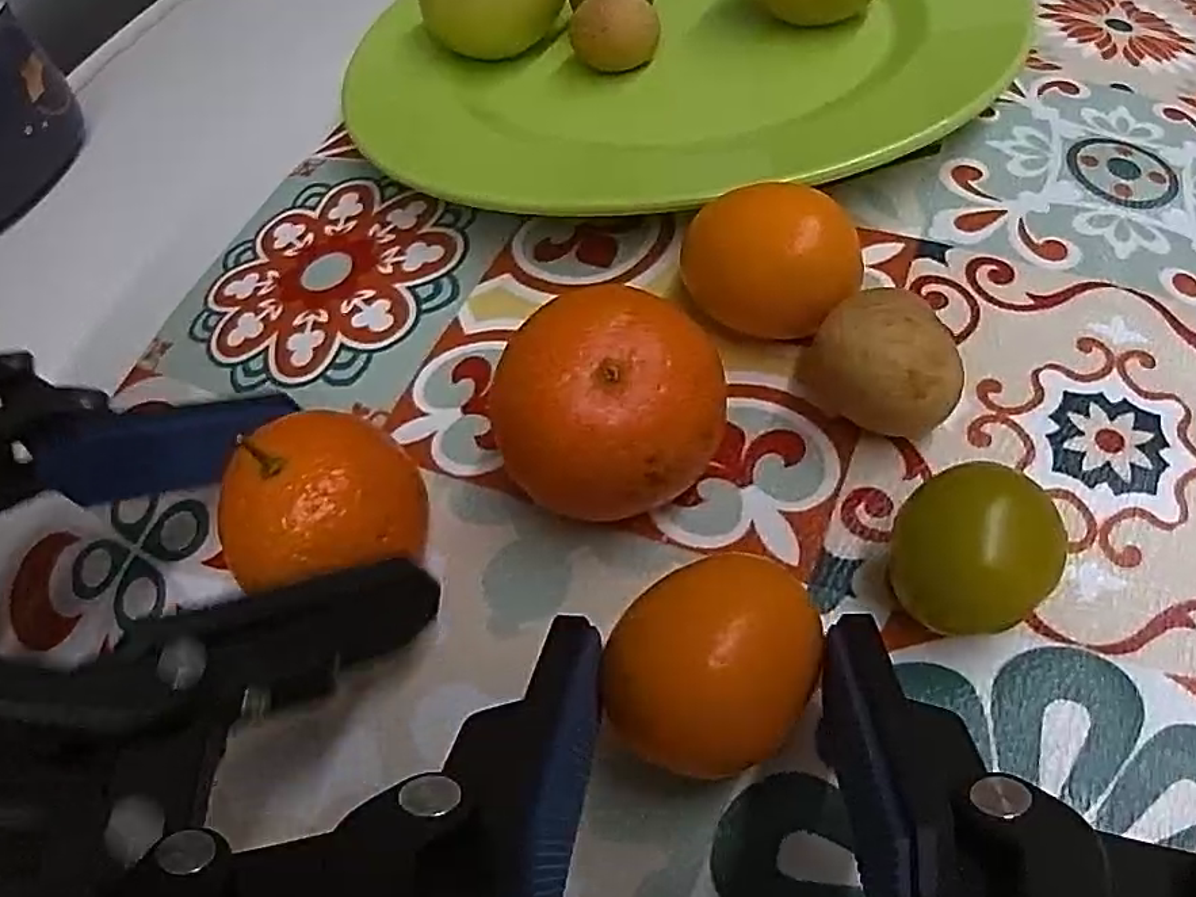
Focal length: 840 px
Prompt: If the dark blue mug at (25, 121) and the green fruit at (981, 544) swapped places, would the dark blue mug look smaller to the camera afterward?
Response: no

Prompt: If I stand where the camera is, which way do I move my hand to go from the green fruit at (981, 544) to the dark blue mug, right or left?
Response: left

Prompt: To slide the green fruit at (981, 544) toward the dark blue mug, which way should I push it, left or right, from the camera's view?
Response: left

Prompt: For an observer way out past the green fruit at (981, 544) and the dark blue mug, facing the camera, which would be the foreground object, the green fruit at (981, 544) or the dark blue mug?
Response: the dark blue mug

